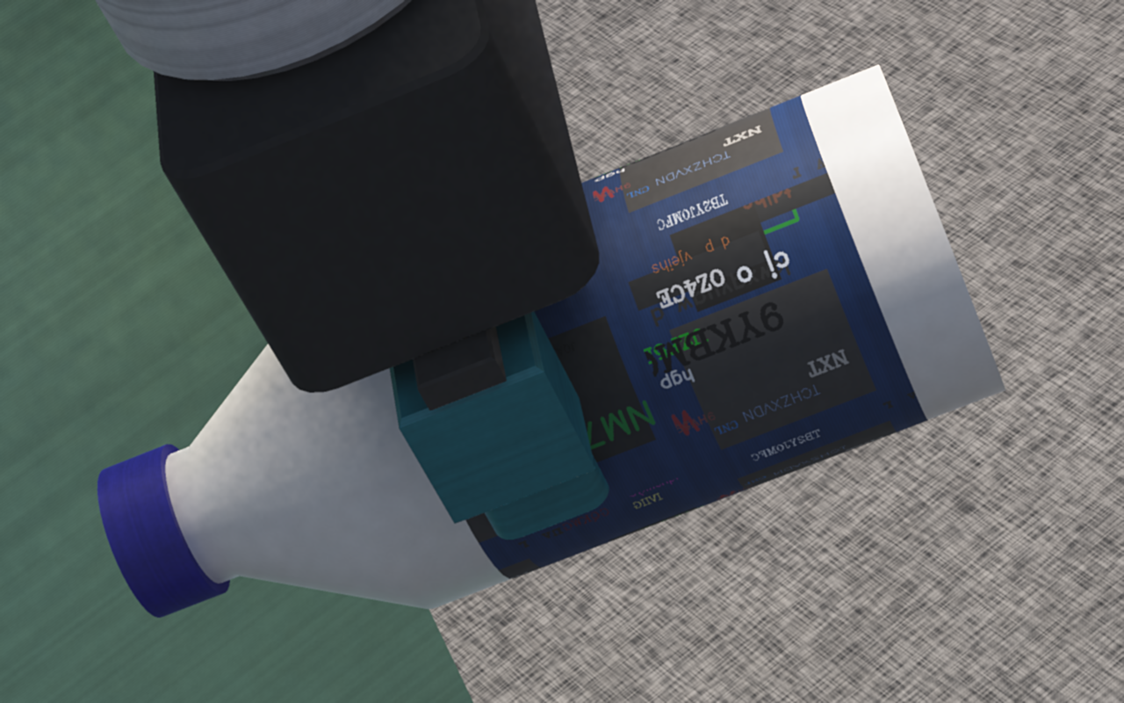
| the point at <114, 111> depth | 58.4 centimetres |
| front-most of the point at <668, 139>, the bottle @ <672, 356> | the bottle @ <672, 356> |
| sensor-to-point at <712, 180> distance | 52.6 centimetres |
| depth margin the point at <979, 30> over the point at <459, 501> | 160.2 centimetres |
| farther from viewpoint the point at <951, 673> vs the point at <363, 605> | the point at <951, 673> |
